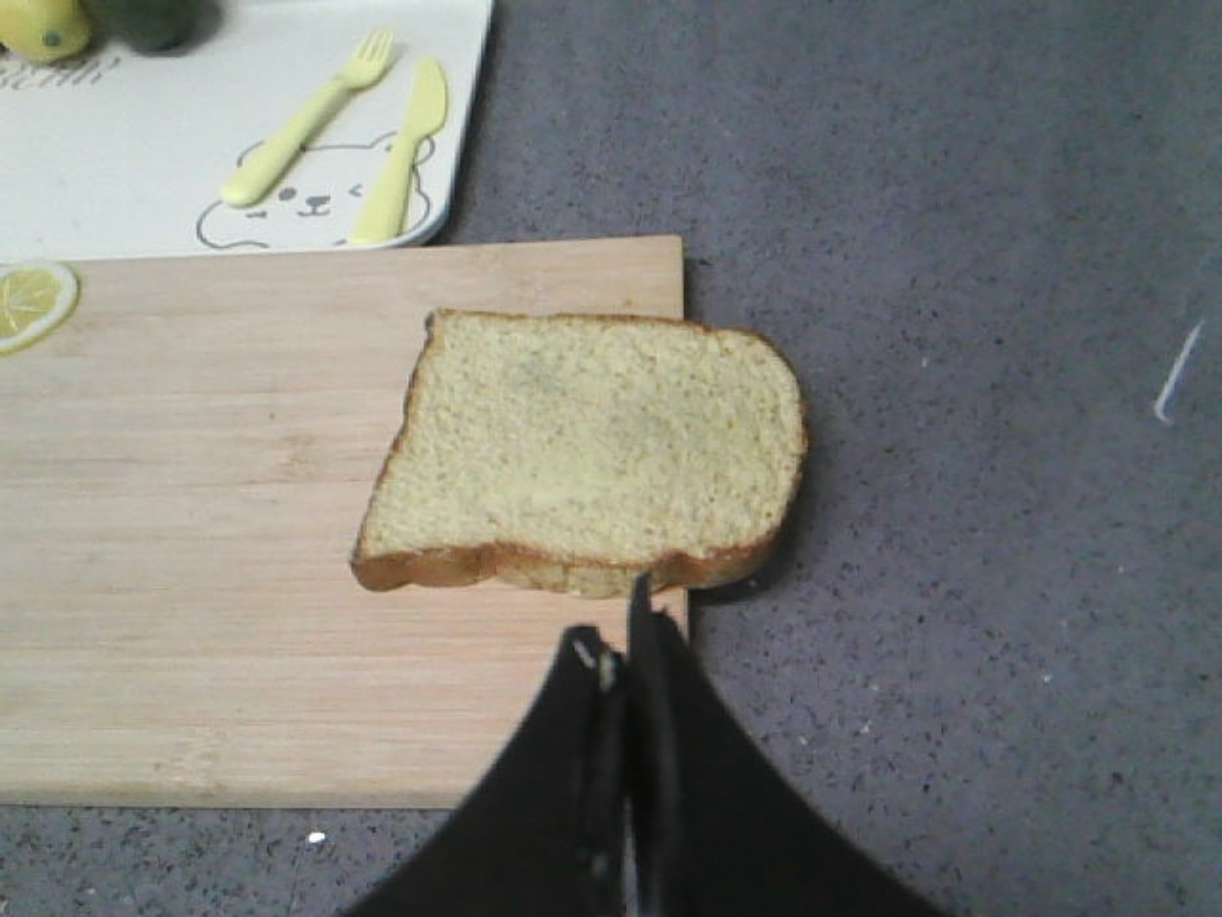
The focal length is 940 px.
Query: The white tray @ (121, 142) lands on which side, right or left, if the image is flipped side-to-side?
Result: right
Query: If you pull the white tray @ (121, 142) toward the centre of the photo, on which side of it are you, right or left?
Result: right
